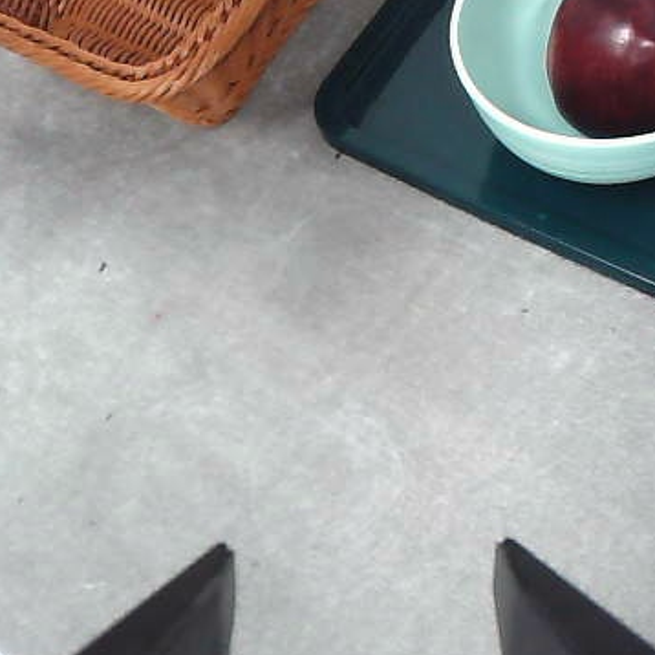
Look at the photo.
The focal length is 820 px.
**Question:** Please give the horizontal and the vertical move that line up the jaws with the plum. Answer in meters.
**Answer:** 0.10 right and 0.07 up

**Question:** Please give the horizontal and the vertical move that line up the jaws with the bowl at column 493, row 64. Answer in meters.
**Answer:** 0.05 right and 0.07 up

**Question:** How much more forward travel do the fingers need to be level with the plum? Answer in meters. Leave out the unit.
**Answer:** 0.21

**Question:** How far off is the bowl from whoever took this picture? Answer in meters. Leave out the unit.
**Answer:** 0.34

